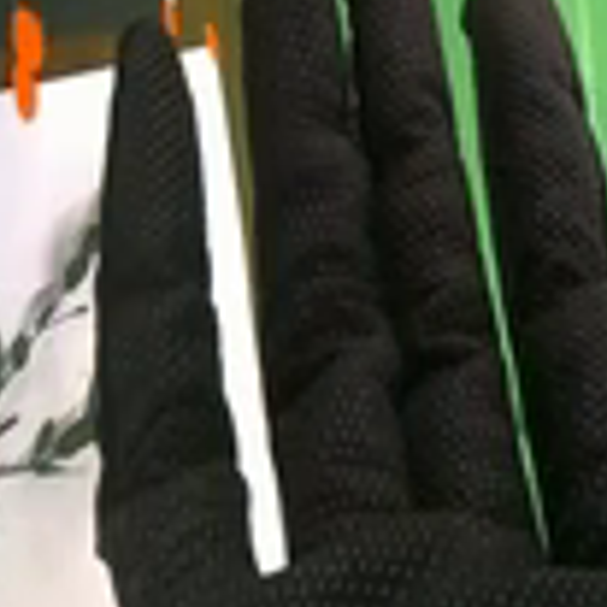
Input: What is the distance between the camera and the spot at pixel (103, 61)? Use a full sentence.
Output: The camera sees the spot at pixel (103, 61) at a depth of 12.5 in.
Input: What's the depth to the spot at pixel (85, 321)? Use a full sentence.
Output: Relative to the camera, the spot at pixel (85, 321) sits at a depth of 11.5 in.
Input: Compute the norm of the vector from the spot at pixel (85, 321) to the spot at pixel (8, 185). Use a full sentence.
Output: A string stretched from the spot at pixel (85, 321) to the spot at pixel (8, 185) would measure 1.9 in.
